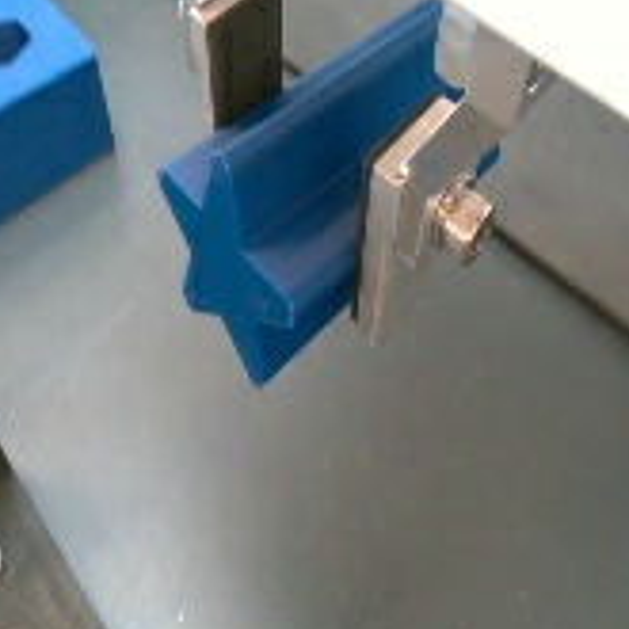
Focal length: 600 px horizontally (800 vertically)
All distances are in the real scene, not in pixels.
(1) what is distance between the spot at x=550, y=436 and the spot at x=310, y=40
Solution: The spot at x=310, y=40 lies at a distance from the spot at x=550, y=436 of about 24.5 cm.
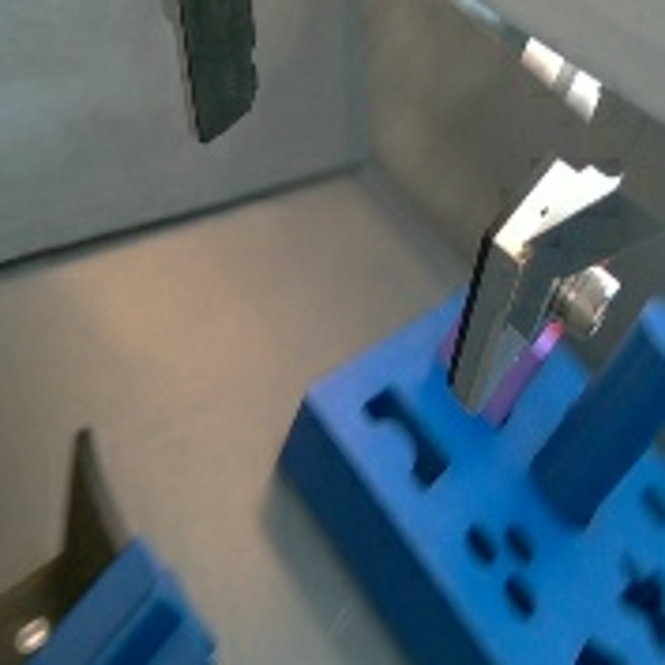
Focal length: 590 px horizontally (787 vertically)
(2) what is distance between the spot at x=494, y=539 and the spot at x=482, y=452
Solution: The spot at x=482, y=452 lies at a distance from the spot at x=494, y=539 of about 4.7 cm.
